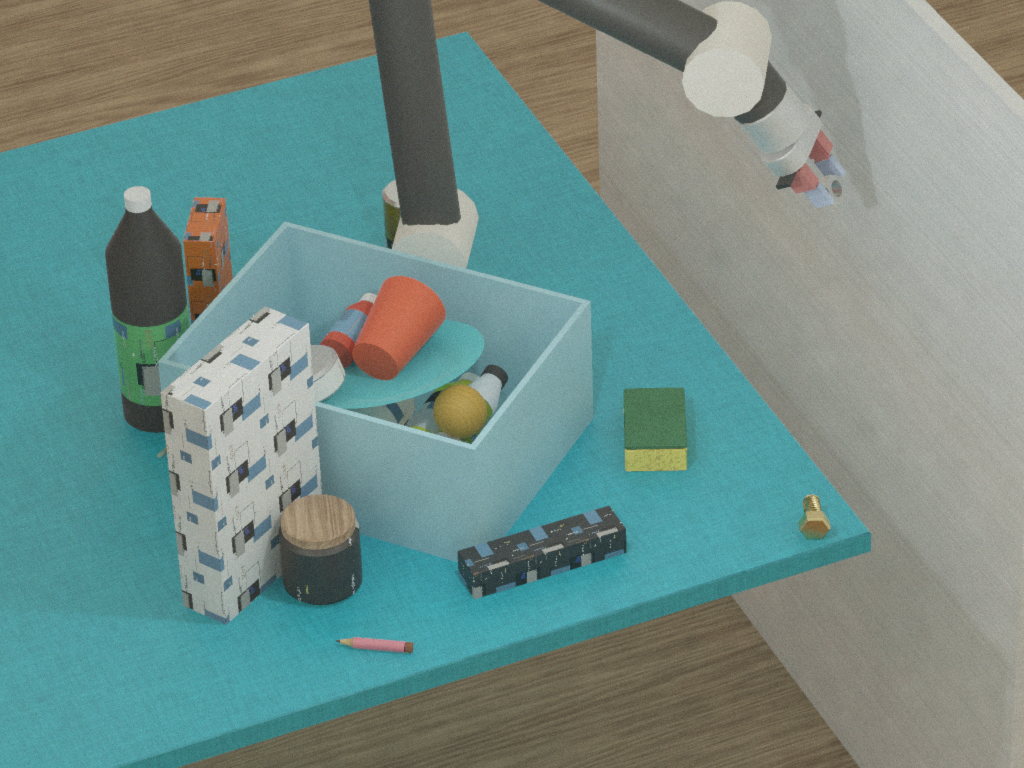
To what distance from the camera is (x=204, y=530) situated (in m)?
4.36

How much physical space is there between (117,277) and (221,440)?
0.37 metres

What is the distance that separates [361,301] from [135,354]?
0.27m

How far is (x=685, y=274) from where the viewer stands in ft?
17.77

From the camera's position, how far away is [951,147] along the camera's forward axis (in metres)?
4.51

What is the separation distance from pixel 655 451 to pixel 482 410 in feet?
0.71

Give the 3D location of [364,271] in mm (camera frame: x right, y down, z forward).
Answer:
(-174, -133, 4723)

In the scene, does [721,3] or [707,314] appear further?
[707,314]

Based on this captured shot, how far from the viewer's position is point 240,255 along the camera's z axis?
4986 mm

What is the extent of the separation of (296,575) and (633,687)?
111.3 centimetres

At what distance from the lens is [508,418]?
445.7 centimetres

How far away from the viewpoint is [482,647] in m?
4.38

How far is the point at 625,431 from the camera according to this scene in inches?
181.79

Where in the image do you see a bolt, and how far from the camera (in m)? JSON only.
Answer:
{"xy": [813, 519], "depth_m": 4.494}

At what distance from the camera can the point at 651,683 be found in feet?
17.88

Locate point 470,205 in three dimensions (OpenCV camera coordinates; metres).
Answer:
(-0.050, -0.214, 4.798)

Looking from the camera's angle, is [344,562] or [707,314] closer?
[344,562]

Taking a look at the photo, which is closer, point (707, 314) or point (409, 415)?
point (409, 415)
